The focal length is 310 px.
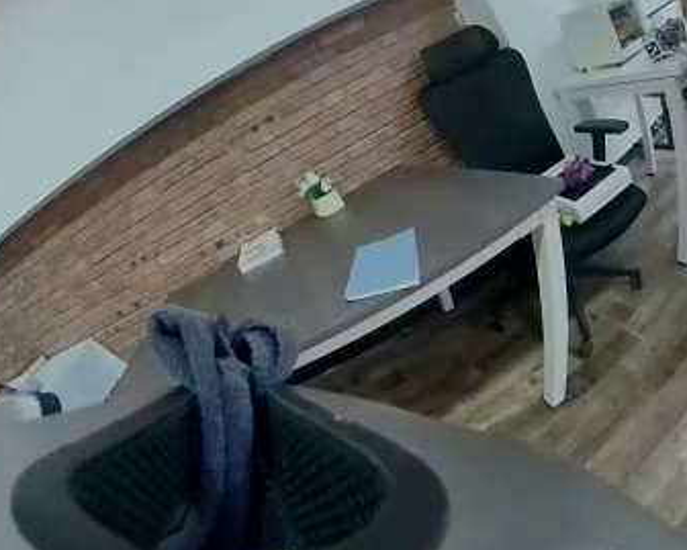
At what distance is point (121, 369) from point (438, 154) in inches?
72.44

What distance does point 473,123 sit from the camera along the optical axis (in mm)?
1217

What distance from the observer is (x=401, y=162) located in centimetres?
136.2

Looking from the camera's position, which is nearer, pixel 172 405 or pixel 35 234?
pixel 172 405

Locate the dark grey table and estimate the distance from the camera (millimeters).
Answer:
(491,207), 700 millimeters

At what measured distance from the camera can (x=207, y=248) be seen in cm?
123.5

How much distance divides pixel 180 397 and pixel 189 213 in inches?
49.71

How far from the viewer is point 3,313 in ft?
3.29

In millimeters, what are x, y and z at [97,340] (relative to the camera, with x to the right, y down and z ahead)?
(-1204, 378, 1214)

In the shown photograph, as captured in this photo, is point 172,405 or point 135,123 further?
point 135,123

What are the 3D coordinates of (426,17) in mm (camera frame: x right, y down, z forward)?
(465, -1129, 1187)

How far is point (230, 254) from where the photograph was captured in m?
1.27

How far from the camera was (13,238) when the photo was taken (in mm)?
912

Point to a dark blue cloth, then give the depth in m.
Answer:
(215, 405), 0.092 m

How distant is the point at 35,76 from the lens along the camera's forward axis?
2.097ft

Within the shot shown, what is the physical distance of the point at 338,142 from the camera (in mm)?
1255

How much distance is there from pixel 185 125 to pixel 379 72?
2.845 feet

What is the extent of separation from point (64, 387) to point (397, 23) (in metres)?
2.18

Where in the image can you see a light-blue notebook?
[381, 264]

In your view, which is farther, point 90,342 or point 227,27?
point 90,342
